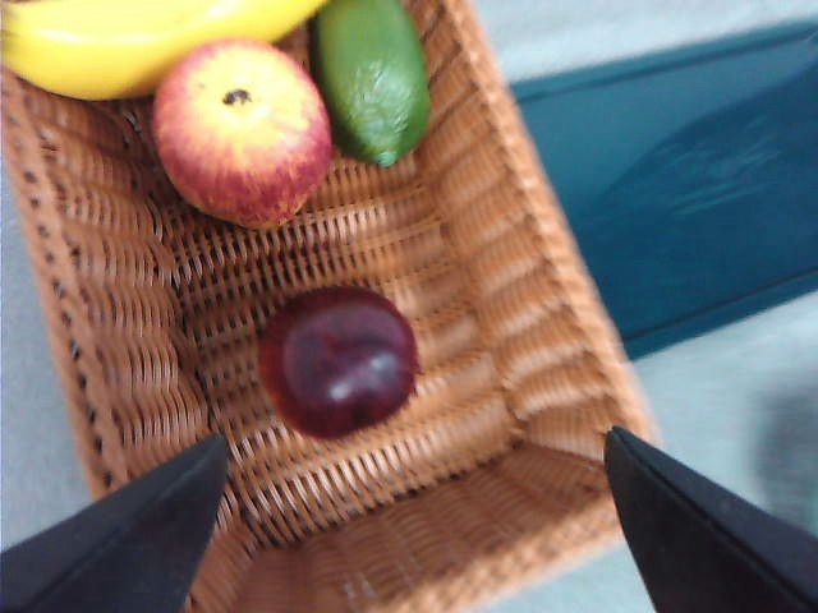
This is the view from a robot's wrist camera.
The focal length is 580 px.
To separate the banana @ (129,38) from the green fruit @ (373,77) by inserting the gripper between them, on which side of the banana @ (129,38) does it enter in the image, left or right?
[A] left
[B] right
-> B
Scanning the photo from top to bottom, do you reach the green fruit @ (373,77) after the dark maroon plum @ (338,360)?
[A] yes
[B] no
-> B
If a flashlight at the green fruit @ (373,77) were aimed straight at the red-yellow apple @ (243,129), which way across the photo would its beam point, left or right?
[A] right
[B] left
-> B
